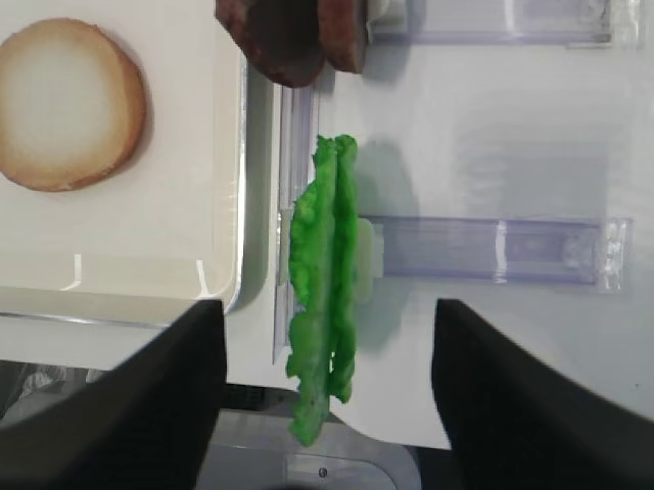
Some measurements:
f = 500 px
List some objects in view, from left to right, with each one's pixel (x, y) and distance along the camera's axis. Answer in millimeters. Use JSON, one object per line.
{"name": "beige tray", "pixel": [161, 235], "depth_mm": 297}
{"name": "brown toy meat patty", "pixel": [280, 38], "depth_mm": 213}
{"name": "green toy lettuce", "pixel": [324, 225], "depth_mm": 166}
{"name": "brown toy meat patty", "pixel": [342, 36], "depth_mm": 195}

